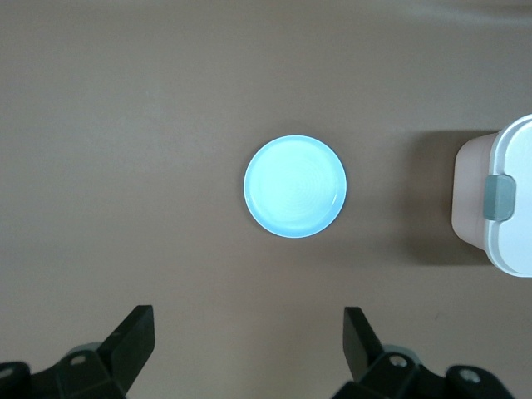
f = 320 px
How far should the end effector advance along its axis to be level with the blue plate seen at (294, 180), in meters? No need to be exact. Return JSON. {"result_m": 0.44}
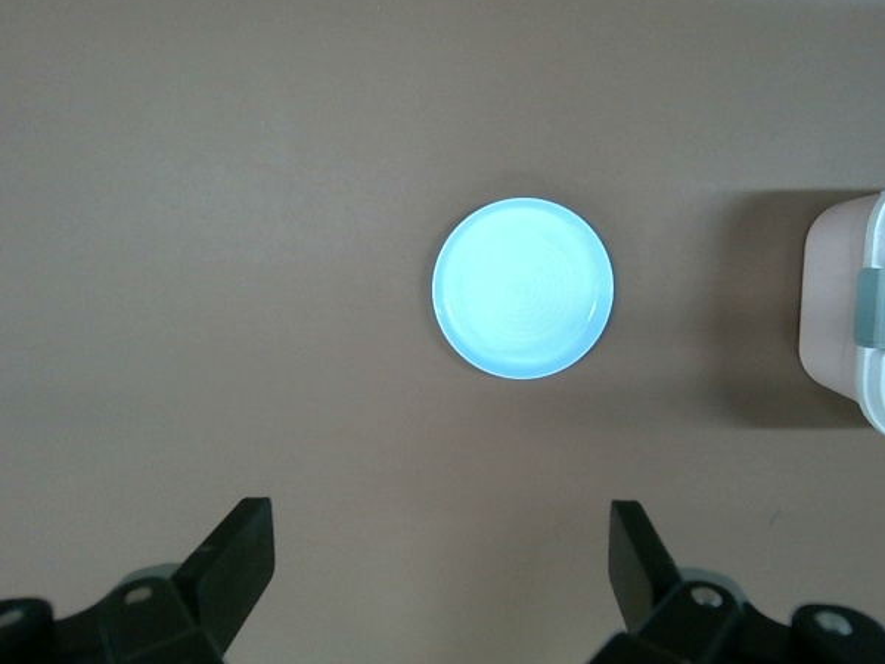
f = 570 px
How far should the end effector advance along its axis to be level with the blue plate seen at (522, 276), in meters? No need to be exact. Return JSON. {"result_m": 0.44}
